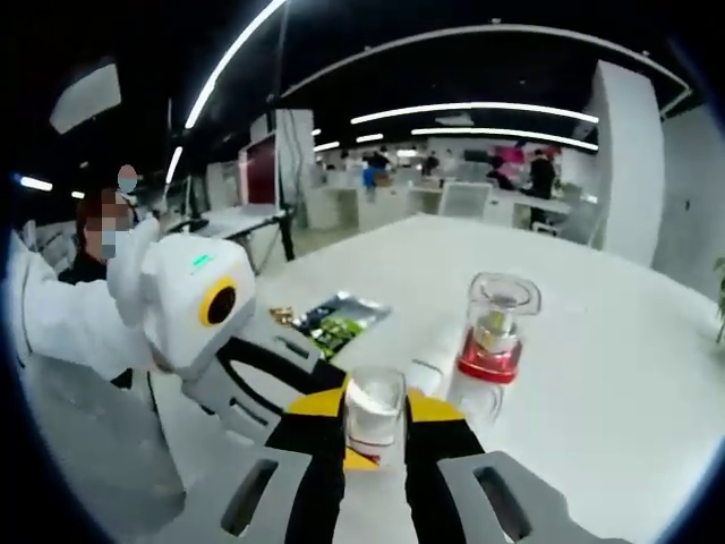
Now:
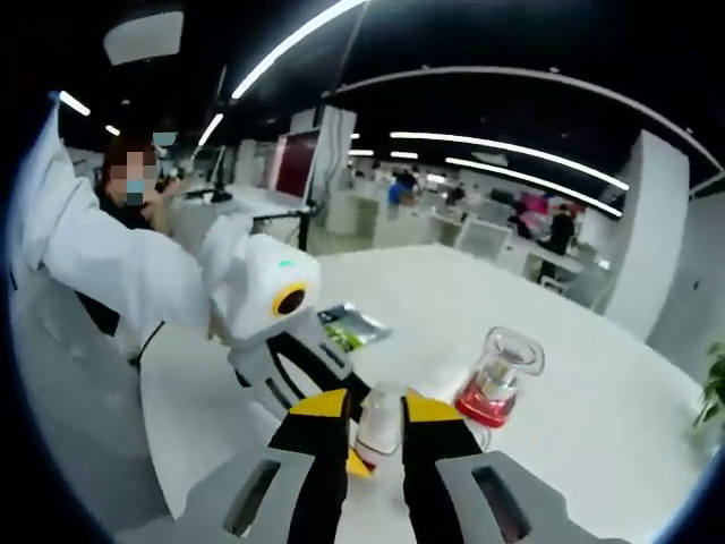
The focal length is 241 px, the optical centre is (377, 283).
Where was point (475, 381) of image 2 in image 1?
[472, 337]
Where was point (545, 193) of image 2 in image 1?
[517, 142]
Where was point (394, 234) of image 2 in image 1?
[377, 215]
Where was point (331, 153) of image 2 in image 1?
[291, 154]
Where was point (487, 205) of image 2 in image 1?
[463, 167]
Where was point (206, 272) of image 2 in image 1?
moved
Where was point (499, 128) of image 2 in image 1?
[455, 90]
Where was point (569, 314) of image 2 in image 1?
[567, 253]
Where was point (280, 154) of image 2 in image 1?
[244, 168]
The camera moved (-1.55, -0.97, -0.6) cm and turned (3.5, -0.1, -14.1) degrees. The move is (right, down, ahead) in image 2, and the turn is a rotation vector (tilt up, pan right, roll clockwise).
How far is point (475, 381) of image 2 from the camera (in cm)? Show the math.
In image 1: (472, 337)
Lens distortion: too large to triangulate
Estimated depth: about 13.0 cm
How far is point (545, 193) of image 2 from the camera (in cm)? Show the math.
In image 1: (517, 142)
Lens distortion: too large to triangulate
Estimated depth: about 335.1 cm
